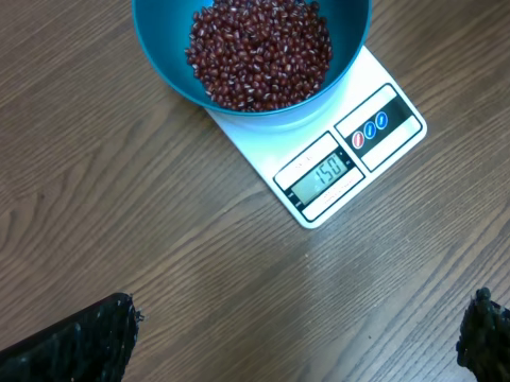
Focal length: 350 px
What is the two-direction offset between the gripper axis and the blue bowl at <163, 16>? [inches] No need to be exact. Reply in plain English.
Aligning the claw with the blue bowl at <163, 16> in the tool frame takes 4 inches left and 3 inches up.
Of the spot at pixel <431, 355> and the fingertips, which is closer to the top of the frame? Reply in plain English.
The fingertips are nearer the top of the frame than the spot at pixel <431, 355>.
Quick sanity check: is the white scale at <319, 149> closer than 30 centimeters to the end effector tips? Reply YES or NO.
YES.
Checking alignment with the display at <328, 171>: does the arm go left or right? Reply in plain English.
Horizontally, the display at <328, 171> is offset from the gripper to the right.
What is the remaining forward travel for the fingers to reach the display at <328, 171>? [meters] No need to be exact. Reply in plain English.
Ignoring sideways offset, the display at <328, 171> is ahead of the fingertips along the gripper's pointing direction by 0.22 meters.
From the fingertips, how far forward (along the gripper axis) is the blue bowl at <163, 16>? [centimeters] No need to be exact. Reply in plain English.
The along-axis distance from the fingertips to the blue bowl at <163, 16> works out to 22 centimeters.
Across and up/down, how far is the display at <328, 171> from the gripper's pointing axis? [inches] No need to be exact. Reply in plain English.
The alignment correction needed for the display at <328, 171> in the gripper frame is 1 inch right and 2 inches down.
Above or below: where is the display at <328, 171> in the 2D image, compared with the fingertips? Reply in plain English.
The display at <328, 171> appears above the fingertips in the 2D image.
